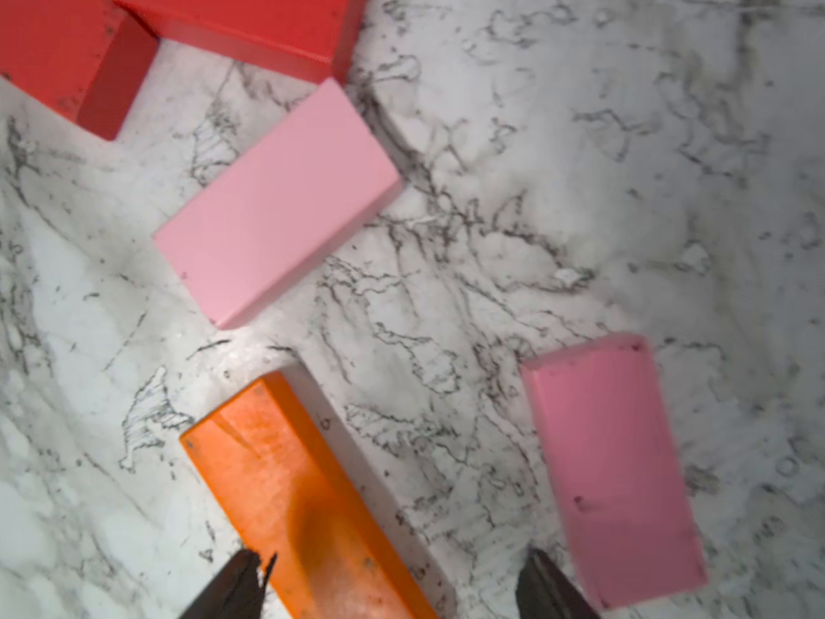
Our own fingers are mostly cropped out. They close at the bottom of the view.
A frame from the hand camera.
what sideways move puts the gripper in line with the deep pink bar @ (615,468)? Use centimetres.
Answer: 5.4 centimetres to the right
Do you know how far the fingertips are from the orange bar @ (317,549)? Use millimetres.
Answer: Around 28 millimetres
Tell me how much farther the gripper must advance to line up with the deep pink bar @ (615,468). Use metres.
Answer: Around 0.020 metres
